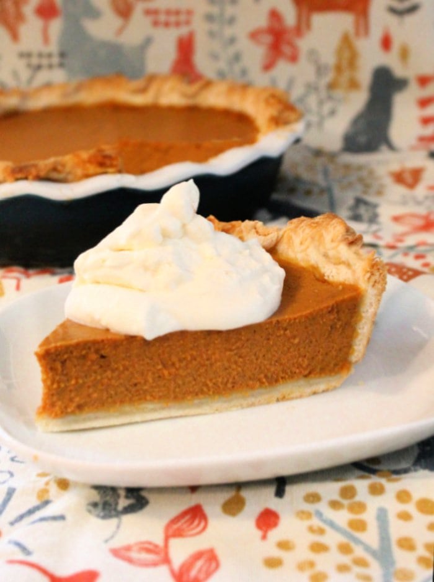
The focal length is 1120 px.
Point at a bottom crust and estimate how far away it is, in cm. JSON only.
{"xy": [190, 407], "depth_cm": 36.5}
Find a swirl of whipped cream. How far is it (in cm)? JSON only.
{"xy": [173, 273], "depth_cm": 35.6}
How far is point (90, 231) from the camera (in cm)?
47.3
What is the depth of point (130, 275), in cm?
35.6
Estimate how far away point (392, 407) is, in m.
0.355
